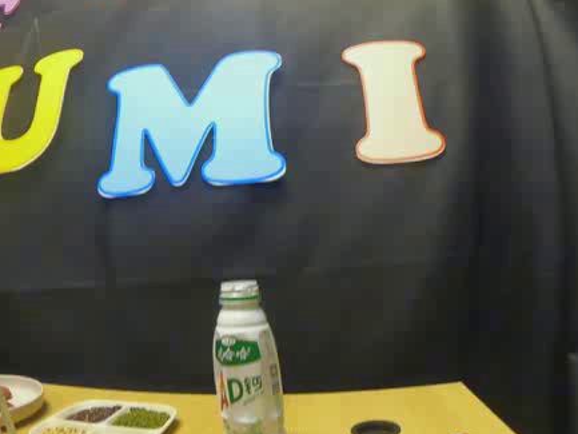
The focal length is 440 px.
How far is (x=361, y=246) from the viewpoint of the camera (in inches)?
28.14

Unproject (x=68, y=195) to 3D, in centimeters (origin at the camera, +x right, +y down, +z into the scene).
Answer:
(-41.4, -5.8, 75.0)

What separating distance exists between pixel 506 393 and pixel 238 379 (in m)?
0.563

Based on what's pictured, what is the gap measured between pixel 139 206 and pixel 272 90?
334mm

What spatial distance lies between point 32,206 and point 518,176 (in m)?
0.901

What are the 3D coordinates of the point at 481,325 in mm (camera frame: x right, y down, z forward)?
(331, 210, 681)

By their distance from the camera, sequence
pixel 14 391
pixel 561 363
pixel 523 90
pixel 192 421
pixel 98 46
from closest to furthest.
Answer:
pixel 192 421, pixel 14 391, pixel 561 363, pixel 523 90, pixel 98 46

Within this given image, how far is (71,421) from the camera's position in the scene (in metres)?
0.420

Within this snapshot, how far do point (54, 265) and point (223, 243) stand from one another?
1.088 ft

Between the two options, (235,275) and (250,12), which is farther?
(250,12)

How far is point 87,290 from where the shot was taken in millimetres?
717

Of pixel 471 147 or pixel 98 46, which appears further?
pixel 98 46

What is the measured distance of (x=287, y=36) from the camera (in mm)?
799

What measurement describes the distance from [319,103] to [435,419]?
0.615m

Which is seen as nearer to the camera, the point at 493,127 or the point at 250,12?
the point at 493,127

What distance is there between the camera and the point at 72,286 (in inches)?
28.31

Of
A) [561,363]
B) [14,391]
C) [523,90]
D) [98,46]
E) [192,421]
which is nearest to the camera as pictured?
[192,421]

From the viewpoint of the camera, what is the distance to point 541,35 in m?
0.728

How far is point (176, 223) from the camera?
734 millimetres

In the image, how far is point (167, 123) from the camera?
768 millimetres

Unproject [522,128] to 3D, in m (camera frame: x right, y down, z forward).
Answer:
(0.416, -0.199, 0.706)

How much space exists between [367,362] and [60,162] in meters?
0.707

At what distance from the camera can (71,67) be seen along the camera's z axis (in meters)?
0.802
